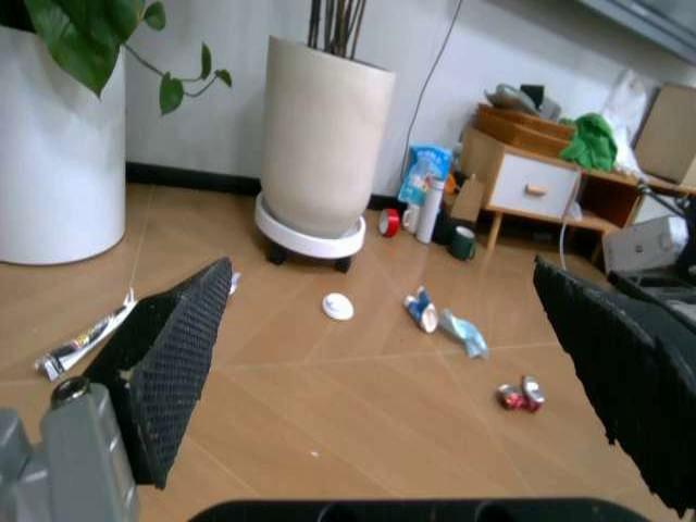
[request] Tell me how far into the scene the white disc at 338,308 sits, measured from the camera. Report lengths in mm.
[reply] 1039
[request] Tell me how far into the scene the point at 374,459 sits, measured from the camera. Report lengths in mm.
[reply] 697
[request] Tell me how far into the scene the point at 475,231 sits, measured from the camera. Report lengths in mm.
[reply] 1873
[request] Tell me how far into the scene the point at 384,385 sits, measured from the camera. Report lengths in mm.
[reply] 860
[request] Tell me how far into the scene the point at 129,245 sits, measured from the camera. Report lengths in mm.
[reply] 1040
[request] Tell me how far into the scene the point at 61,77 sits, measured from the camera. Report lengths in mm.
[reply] 769
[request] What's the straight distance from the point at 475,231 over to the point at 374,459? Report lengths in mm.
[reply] 1409
